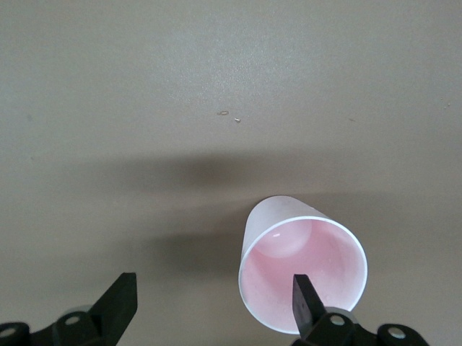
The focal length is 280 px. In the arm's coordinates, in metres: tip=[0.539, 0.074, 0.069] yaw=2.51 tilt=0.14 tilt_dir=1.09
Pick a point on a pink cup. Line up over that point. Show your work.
Pink cup: at (291, 239)
Spot straight below the gripper: (219, 227)
Error right in the picture ≈ 0.062 m
Error up in the picture ≈ -0.010 m
Picture right, in the arm's axes = (cos(yaw), sin(yaw)) = (cos(2.51), sin(2.51)) = (-0.807, 0.590)
Picture up, in the arm's axes = (-sin(yaw), cos(yaw)) = (-0.590, -0.807)
Move = error right · picture right + error up · picture up = 0.062 · (-0.807, 0.590) + (-0.010) · (-0.590, -0.807) = (-0.044, 0.045) m
New position = tip + move = (0.539, 0.074) + (-0.044, 0.045) = (0.495, 0.119) m
Distance to move = √((-0.044)² + 0.045²) = 0.063 m
Lined up before moving (within 0.02 m)? 0.063 ≥ 0.02, so no
